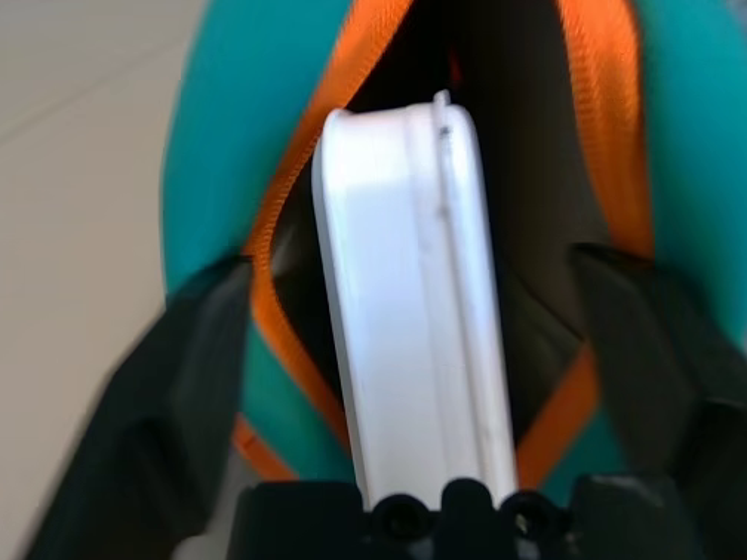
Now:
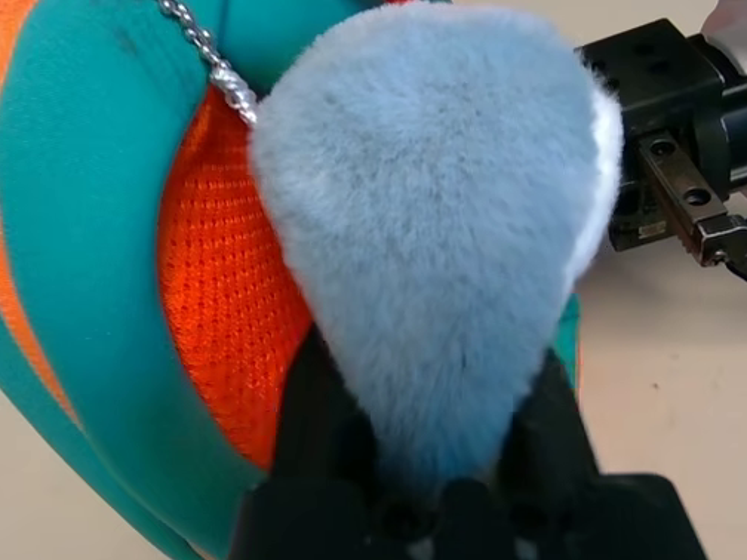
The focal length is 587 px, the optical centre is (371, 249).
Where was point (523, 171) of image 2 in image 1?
out of view
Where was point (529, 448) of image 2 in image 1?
on the gripper
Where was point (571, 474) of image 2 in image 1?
on the gripper
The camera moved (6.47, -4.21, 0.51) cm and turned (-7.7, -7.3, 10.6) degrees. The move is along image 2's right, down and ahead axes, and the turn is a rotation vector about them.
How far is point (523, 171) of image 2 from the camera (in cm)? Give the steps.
Same point in image 1: out of view, so can't triangulate
Depth ~ 7.5 cm
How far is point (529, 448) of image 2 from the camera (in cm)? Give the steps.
Same point in image 1: it moves with the camera, so can't triangulate
Depth ~ 7.5 cm
